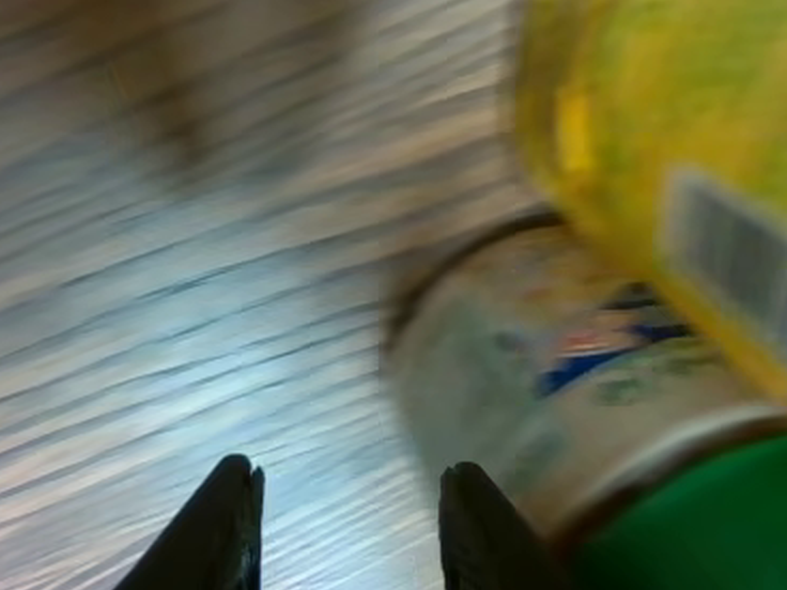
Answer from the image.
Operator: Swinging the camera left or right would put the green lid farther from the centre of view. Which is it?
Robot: left
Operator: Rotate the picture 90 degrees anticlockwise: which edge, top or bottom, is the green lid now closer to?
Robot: top
